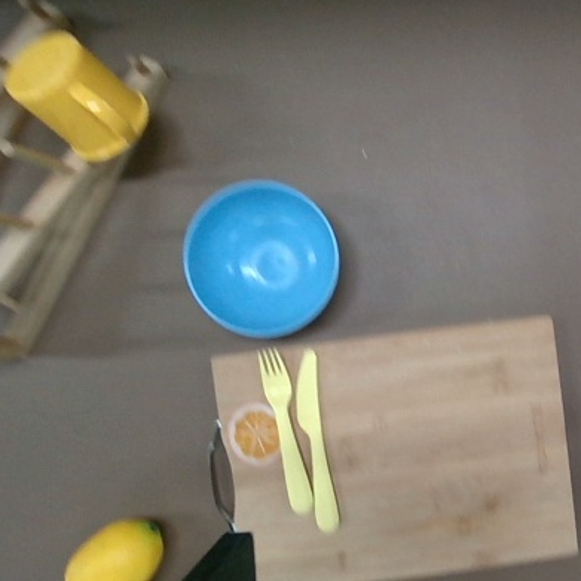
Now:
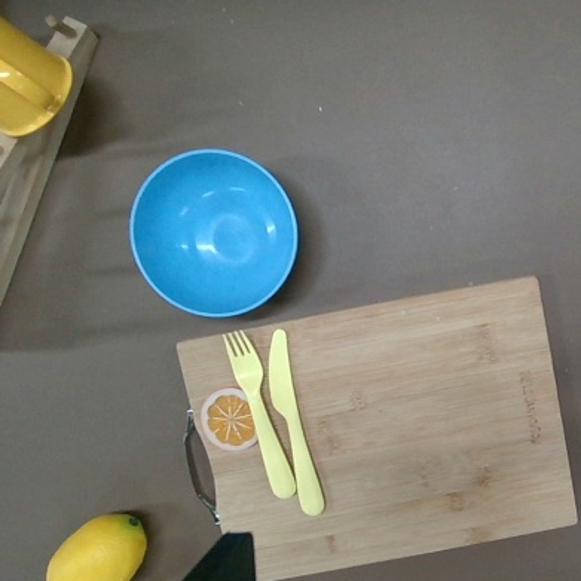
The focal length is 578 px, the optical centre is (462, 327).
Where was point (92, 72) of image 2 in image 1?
[161, 107]
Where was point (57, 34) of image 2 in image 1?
[134, 72]
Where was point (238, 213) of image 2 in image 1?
[283, 242]
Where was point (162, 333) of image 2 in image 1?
[200, 348]
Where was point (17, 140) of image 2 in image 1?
[89, 163]
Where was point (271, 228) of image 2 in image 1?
[311, 257]
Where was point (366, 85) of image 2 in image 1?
[407, 135]
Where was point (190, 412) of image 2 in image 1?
[218, 424]
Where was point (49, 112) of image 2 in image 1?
[124, 140]
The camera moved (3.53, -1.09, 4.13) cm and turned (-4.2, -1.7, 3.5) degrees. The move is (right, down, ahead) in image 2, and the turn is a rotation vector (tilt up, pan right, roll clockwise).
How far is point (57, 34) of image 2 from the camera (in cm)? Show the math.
In image 1: (134, 72)
Lens distortion: small
Without the rotation = (134, 72) rotated by (4.2, 1.7, -3.5) degrees = (129, 45)
Parallax in x = 129 - 57 = 72 px
Pixels from centre = 129 - 462 = -333 px
Depth = (focal length * move right - pixels from centre * move ahead) / parallax = (578 * 3.53 - (-333) * 4.13) / 72 = (2040.34 - (-1375.29)) / 72 = 3415.63 / 72 = 47.4 cm
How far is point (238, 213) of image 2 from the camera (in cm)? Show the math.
In image 1: (283, 242)
Lens distortion: small
Without the rotation = (283, 242) rotated by (4.2, 1.7, -3.5) degrees = (293, 210)
Parallax in x = 293 - 238 = 55 px
Pixels from centre = 293 - 462 = -169 px
Depth = (focal length * move right - pixels from centre * move ahead) / parallax = (578 * 3.53 - (-169) * 4.13) / 55 = (2040.34 - (-697.97)) / 55 = 2738.31 / 55 = 49.8 cm
